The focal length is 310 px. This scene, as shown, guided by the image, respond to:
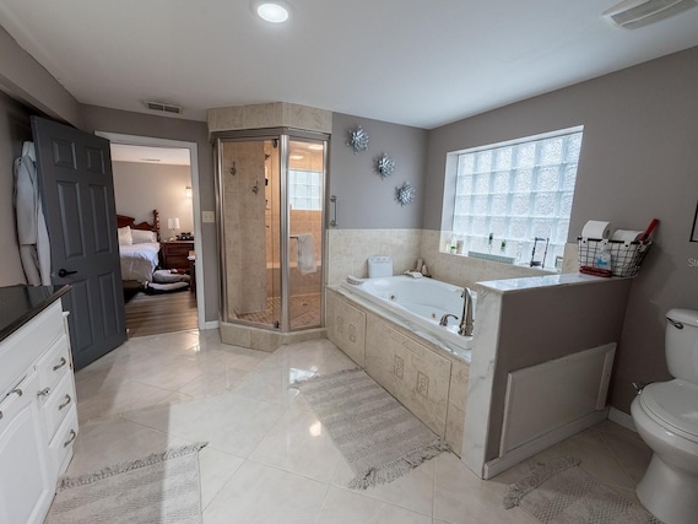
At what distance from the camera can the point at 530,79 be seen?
212 centimetres

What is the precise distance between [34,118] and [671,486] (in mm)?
4120

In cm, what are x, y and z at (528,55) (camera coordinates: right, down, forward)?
(104, -120, 182)

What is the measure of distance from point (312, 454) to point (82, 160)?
2.87 m

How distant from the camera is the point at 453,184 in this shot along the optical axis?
3.34 meters

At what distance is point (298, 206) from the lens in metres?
2.95

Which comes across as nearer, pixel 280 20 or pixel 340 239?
pixel 280 20

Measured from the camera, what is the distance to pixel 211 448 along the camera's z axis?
5.44ft

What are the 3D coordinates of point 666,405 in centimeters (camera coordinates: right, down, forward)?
(141, 64, 140)

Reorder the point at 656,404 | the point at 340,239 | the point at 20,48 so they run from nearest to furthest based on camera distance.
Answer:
the point at 656,404, the point at 20,48, the point at 340,239

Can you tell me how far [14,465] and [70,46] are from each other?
2141 millimetres

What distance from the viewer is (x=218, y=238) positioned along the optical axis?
10.3 ft

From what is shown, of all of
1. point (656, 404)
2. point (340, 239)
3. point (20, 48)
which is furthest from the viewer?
point (340, 239)

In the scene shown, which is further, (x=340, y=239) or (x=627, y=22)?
(x=340, y=239)

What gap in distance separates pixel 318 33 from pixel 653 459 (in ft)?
8.79

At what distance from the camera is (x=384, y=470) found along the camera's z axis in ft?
5.11

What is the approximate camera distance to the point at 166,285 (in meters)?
4.95

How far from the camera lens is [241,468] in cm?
154

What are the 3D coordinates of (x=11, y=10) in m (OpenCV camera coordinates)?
(-1.62, -1.21, 1.44)

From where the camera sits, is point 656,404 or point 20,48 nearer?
point 656,404

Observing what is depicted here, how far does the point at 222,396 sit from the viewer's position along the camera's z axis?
2.13 meters

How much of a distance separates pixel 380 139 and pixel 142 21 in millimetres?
2138

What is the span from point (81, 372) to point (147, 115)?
239cm
